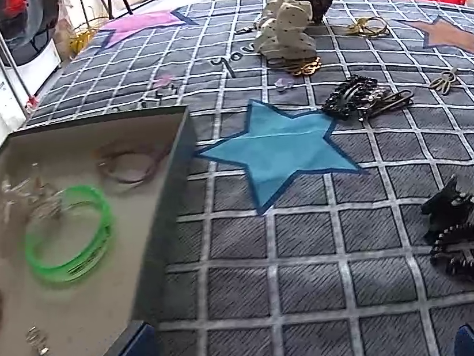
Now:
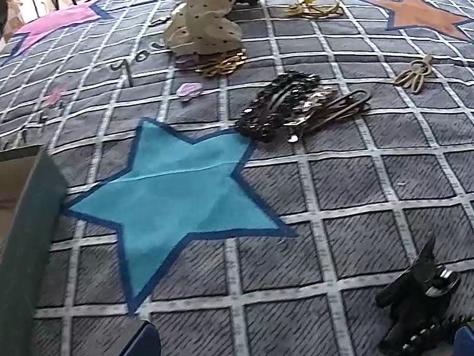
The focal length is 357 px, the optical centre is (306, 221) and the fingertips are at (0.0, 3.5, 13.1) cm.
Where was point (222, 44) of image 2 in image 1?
[302, 52]
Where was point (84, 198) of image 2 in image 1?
[213, 148]
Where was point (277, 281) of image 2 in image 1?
[359, 198]
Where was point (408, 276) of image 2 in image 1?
[440, 194]
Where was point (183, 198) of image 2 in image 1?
[291, 150]
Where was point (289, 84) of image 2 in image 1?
[356, 83]
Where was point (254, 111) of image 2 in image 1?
[334, 99]
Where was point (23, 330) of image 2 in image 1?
[168, 230]
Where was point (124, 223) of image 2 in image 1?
[248, 163]
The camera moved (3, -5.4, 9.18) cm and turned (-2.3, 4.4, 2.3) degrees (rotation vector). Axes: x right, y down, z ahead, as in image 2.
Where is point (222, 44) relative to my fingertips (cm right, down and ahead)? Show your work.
In image 1: (302, 52)
Lens distortion: too large to triangulate
Depth ≈ 26.1 cm
Right of the camera ≈ -6.9 cm
Down from the camera ≈ -14.5 cm
Offset = (right, down, depth) - fingertips = (-6.9, -14.5, 26.1) - (0.0, 3.5, 13.1) = (-6.9, -18.0, 13.0) cm
If I closed now, would that point be between the fingertips? no
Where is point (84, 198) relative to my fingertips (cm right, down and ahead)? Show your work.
In image 1: (213, 148)
Lens distortion: too large to triangulate
Depth ≈ 17.9 cm
Right of the camera ≈ -12.9 cm
Down from the camera ≈ -1.3 cm
Offset = (right, down, depth) - fingertips = (-12.9, -1.3, 17.9) - (0.0, 3.5, 13.1) = (-12.9, -4.8, 4.8) cm
If I closed now, would that point be between the fingertips? no
